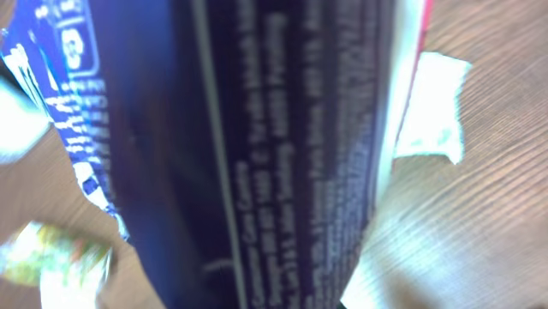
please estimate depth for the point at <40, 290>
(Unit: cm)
approximately 42.1 centimetres
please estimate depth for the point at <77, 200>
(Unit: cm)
approximately 39.6 centimetres
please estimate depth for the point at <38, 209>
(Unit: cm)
approximately 40.5 centimetres
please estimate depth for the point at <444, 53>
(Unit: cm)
approximately 31.8 centimetres
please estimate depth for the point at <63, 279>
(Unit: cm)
approximately 39.7 centimetres
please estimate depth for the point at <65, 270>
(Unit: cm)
approximately 39.8 centimetres
